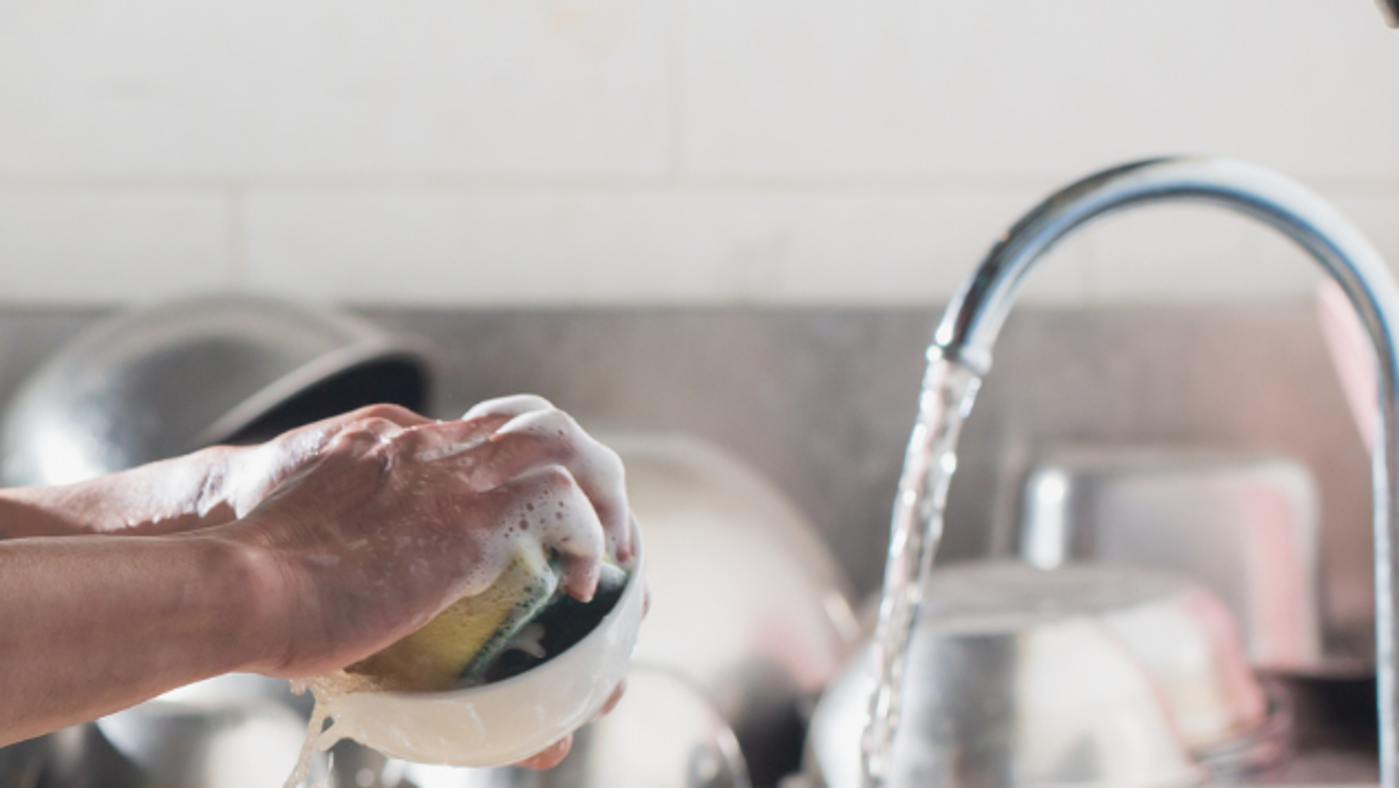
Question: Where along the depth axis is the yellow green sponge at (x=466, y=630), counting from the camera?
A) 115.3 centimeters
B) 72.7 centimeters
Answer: A

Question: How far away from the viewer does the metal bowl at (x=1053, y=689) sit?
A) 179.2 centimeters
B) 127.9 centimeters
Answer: A

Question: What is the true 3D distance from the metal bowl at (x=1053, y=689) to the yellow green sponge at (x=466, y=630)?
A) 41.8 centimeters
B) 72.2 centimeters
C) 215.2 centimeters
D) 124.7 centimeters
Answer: B

